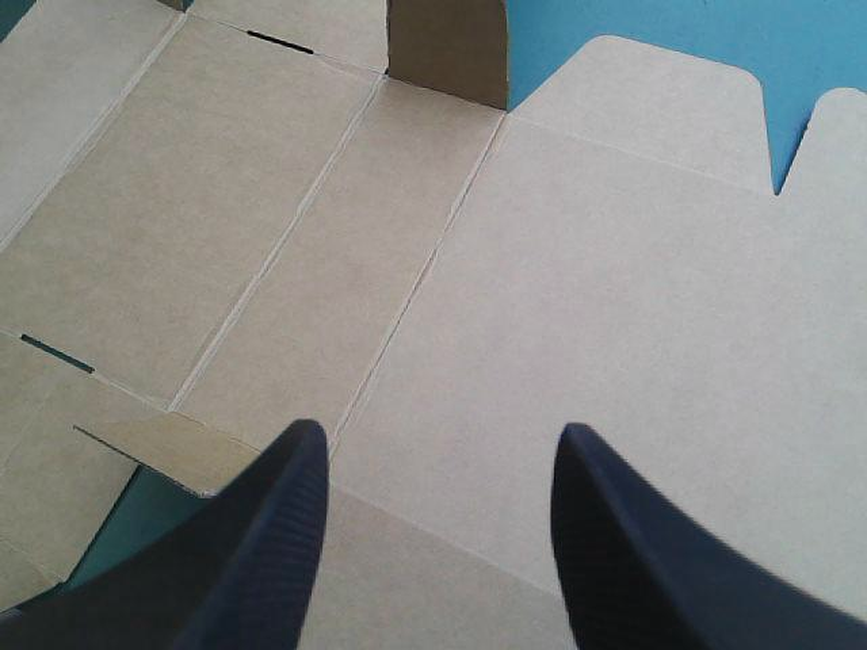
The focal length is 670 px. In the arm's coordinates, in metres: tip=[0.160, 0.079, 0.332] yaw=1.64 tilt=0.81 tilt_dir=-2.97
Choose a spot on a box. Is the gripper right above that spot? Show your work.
Box: pixel (608, 299)
Going straight down, the gripper lands at: (477, 564)
Error right in the image ≈ 0.082 m
Error up in the image ≈ 0.150 m
Image right, in the arm's axes = (cos(yaw), sin(yaw)) = (cos(1.64), sin(1.64)) = (-0.069, 0.998)
Image up, in the arm's axes = (-sin(yaw), cos(yaw)) = (-0.998, -0.069)
Move = error right * image right + error up * image up = 0.082 * (-0.069, 0.998) + 0.150 * (-0.998, -0.069) = (-0.155, 0.071) m
Goal = tip + move = (0.160, 0.079) + (-0.155, 0.071) = (0.005, 0.150) m
Length of the move = sqrt((-0.155)^2 + 0.071^2) = 0.170 m
Lined up (within 0.02 m)? 0.170 >= 0.02, so no
